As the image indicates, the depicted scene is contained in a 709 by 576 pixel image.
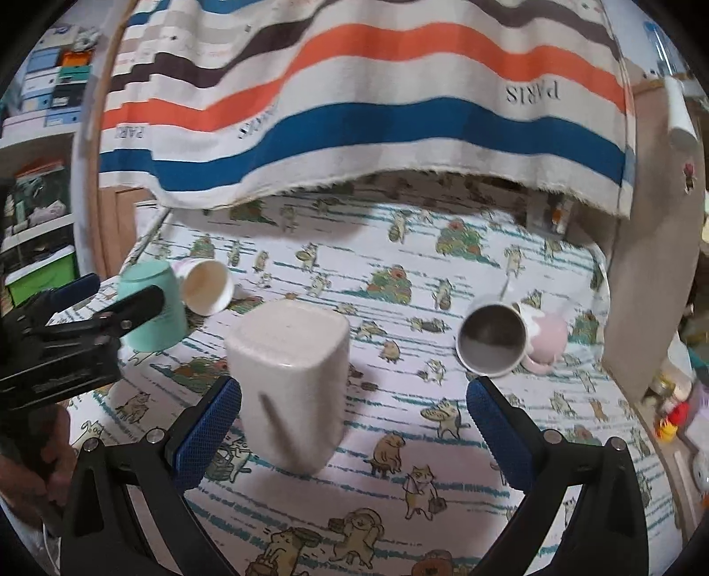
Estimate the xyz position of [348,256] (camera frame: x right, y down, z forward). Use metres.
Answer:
(-0.011, -0.072, 0.456)

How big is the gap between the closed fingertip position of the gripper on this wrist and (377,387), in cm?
13.6

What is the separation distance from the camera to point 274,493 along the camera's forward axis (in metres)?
0.14

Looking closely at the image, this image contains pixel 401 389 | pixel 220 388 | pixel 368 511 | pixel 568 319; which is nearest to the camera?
pixel 220 388

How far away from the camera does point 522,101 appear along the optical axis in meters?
0.30

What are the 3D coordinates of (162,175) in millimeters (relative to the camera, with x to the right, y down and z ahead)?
(-389, -250, 408)

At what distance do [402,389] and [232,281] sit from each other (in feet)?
0.88

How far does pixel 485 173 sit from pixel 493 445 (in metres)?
0.41

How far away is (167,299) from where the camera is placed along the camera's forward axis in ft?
0.84

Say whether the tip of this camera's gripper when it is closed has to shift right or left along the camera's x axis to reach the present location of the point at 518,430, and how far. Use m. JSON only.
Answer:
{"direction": "right", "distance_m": 0.050}

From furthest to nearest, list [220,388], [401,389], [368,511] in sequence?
[401,389]
[368,511]
[220,388]

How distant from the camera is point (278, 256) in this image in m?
0.48

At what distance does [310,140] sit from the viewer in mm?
312

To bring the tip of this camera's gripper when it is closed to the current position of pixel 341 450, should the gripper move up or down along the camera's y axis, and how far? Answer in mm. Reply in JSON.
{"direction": "down", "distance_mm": 79}

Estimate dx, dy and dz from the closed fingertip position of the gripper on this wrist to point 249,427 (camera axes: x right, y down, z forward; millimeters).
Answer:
(-68, 46, 23)

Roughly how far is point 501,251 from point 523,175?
0.14 m

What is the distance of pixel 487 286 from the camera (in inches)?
15.78

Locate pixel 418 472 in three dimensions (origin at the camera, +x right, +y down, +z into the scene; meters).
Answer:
(0.047, 0.128, 0.167)

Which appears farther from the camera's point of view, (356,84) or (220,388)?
(356,84)

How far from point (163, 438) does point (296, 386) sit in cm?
7.2

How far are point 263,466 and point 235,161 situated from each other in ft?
1.50

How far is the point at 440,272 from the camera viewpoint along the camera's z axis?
424 millimetres

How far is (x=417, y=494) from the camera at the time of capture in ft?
0.49

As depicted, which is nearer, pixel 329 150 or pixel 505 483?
pixel 505 483

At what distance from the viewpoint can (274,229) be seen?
18.65 inches

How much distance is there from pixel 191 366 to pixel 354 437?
18.4 cm

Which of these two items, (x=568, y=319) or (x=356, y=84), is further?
(x=568, y=319)
